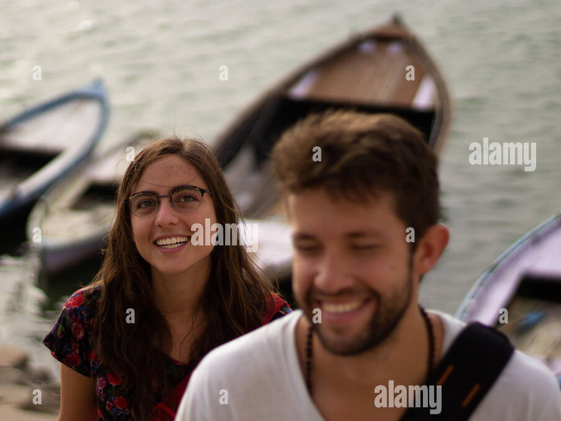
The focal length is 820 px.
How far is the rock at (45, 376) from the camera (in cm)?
737.9
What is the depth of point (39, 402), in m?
5.967
